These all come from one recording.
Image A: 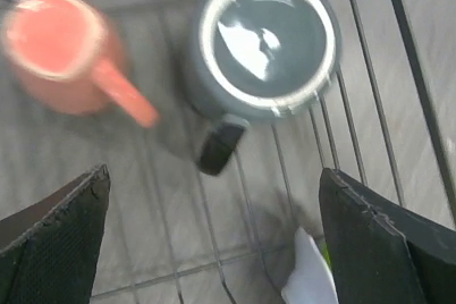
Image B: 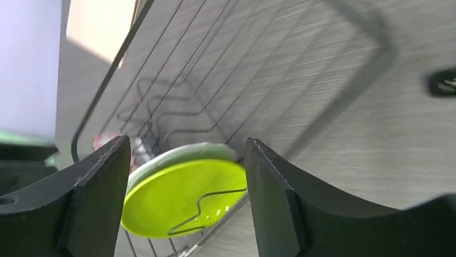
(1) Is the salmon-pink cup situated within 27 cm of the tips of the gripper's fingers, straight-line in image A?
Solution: yes
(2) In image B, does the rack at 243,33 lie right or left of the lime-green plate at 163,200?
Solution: right
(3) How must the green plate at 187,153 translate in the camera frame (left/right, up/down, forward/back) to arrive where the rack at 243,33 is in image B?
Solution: 7.2 cm right; 14.1 cm up; 10.3 cm forward
